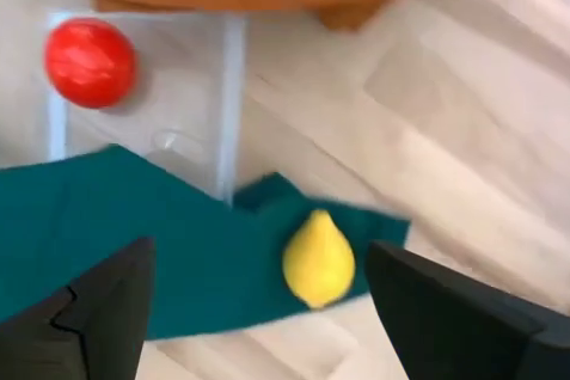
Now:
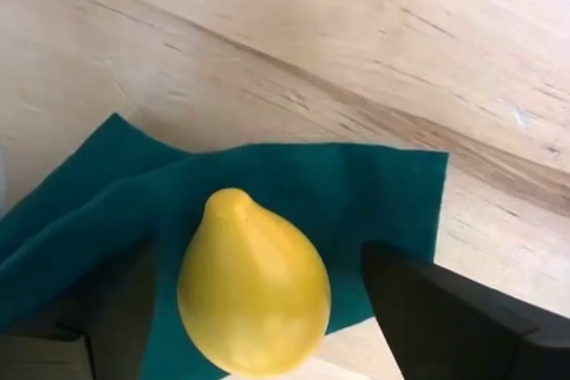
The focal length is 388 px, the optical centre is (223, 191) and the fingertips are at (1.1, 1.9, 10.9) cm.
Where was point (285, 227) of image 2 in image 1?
[341, 235]
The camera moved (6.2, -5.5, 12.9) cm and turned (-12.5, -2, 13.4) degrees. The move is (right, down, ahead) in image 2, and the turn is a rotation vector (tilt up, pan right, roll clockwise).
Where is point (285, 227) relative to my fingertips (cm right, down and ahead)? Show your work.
Same point in image 1: (341, 235)
Lens distortion: small
Corrected for the turn = (341, 235) rotated by (12.5, 2, -13.4) degrees = (354, 120)
Disparity in y = 120 − 227 = -107 px
Pixels from centre = 120 − 191 = -71 px
Depth = (focal length × move down − pixels from centre × move ahead) ÷ disparity = (388 × (-5.5) − (-71) × 12.9) ÷ (-107) = (-2134 − (-915.9)) ÷ (-107) = -1218.1 ÷ (-107) = 11.4 cm
Right of the camera = (x − centre x) × depth ÷ focal length = (285 − 223) × 11.4 ÷ 388 = 1.8 cm
Down from the camera = (y − centre y) × depth ÷ focal length = (227 − 191) × 11.4 ÷ 388 = 1.1 cm
From the fingertips = (right, down, depth) − fingertips = (1.8, 1.1, 11.4) − (1.1, 1.9, 10.9) = (0.7, -0.8, 0.5) cm
Would closing now pinch that exact spot? maybe
